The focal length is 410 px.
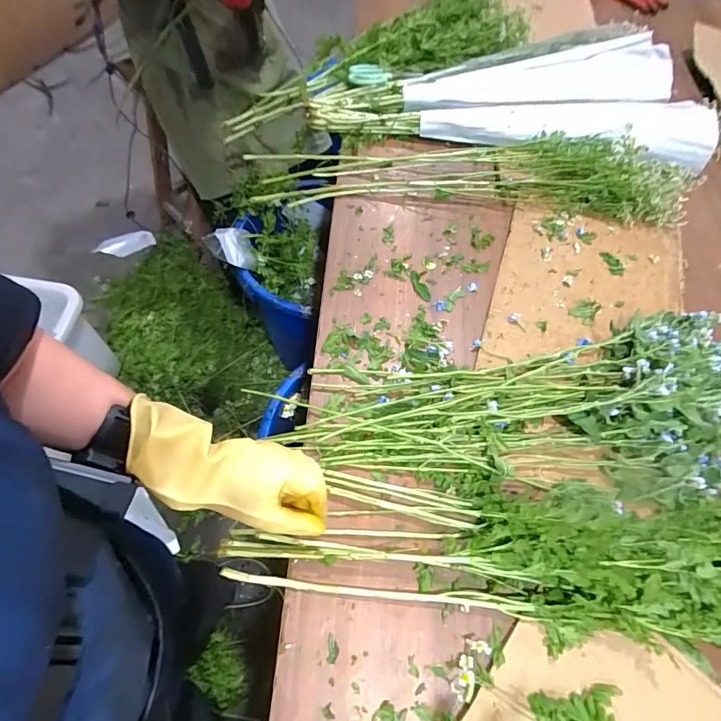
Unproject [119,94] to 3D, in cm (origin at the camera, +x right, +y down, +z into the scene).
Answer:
(-64.5, -71.2, 108.8)

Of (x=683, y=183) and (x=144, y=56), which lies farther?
(x=144, y=56)

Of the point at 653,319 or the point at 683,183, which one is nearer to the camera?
the point at 653,319

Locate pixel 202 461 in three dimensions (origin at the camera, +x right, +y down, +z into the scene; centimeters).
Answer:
(-14.4, 9.2, 37.1)

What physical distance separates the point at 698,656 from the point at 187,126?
1361 millimetres

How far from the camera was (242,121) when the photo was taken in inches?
35.32

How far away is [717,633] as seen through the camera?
0.440 meters

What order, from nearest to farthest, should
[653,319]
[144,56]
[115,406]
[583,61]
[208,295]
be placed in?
1. [115,406]
2. [653,319]
3. [583,61]
4. [144,56]
5. [208,295]

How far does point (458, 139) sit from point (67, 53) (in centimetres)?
216.9

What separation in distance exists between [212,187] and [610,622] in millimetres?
1210

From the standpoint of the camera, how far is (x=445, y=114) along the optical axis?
32.06 inches

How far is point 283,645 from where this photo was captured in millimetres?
437

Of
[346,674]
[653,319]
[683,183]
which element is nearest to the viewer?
[346,674]

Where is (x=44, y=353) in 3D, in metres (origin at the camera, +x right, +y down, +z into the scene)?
(-0.258, -0.006, 0.333)

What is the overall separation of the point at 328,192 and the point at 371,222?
10.2 cm

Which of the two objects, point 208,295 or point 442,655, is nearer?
point 442,655

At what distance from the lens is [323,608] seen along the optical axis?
45.4 cm

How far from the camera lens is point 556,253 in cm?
71.7

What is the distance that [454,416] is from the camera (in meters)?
0.542

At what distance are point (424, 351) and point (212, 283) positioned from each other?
42.32 inches

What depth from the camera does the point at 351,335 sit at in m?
0.612

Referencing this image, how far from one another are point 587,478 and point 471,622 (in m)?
0.237

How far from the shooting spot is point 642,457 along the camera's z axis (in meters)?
0.534
